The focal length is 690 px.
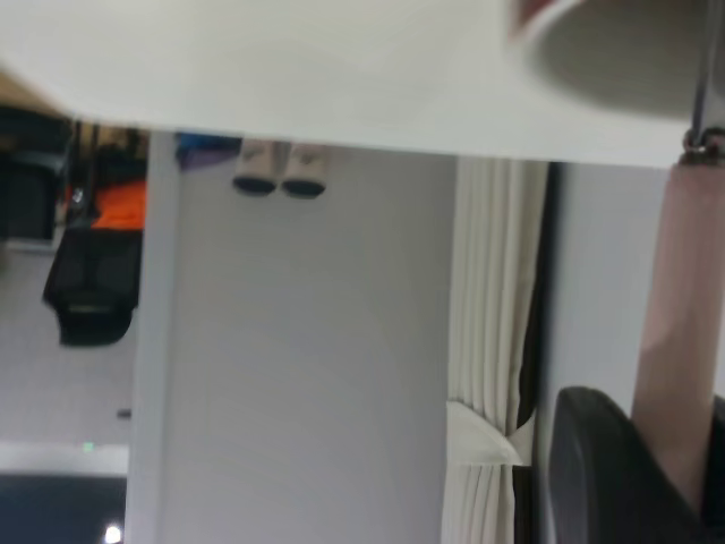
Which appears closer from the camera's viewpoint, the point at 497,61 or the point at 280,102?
the point at 497,61

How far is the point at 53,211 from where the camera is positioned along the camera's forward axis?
10.294ft

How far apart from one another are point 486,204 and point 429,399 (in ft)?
1.604

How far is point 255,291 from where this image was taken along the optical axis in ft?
4.911

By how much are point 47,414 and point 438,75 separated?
4538 millimetres

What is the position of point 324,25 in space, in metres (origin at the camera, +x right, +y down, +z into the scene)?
(-0.022, -0.126, 0.345)

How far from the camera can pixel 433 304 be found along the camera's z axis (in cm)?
152.1

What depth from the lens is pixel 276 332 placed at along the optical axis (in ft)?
4.930

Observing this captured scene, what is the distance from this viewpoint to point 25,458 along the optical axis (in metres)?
4.344

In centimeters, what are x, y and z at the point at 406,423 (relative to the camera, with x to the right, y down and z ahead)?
(7.9, 31.5, 152.6)

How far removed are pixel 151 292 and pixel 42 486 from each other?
138.13 inches

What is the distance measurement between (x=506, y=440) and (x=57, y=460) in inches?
154.08

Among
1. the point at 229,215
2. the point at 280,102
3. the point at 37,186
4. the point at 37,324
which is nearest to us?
the point at 280,102

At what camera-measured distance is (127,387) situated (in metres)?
4.371

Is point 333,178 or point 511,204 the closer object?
point 511,204

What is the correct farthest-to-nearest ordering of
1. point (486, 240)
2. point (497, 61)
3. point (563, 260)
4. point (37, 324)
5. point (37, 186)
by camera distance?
point (37, 324)
point (37, 186)
point (486, 240)
point (563, 260)
point (497, 61)

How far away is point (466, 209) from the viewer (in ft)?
4.379

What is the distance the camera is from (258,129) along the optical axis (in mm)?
575

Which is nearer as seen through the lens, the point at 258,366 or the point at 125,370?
the point at 258,366

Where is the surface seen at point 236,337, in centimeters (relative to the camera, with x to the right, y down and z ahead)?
(-28.9, 12.3, 149.7)

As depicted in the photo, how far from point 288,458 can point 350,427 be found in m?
0.150

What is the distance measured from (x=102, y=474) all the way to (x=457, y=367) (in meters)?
3.713

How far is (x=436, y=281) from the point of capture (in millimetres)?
1520
